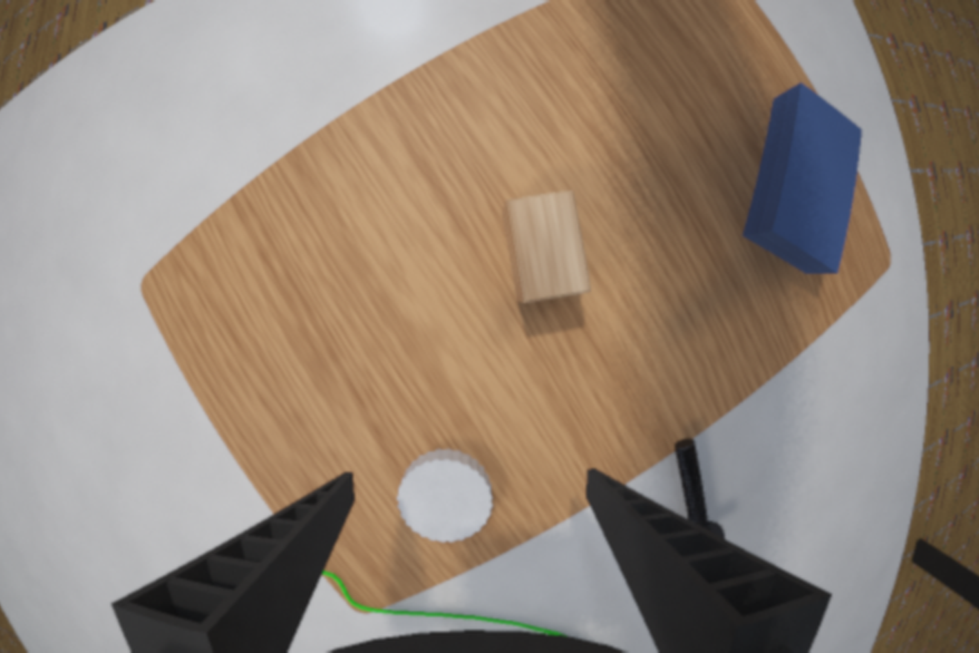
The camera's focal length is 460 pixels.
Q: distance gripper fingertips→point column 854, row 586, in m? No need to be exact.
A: 0.38 m
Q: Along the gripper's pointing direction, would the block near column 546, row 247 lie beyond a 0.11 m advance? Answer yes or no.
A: no
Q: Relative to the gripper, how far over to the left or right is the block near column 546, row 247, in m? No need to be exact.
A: 0.03 m to the right
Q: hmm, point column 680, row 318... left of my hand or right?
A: right
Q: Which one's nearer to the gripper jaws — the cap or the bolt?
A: the cap
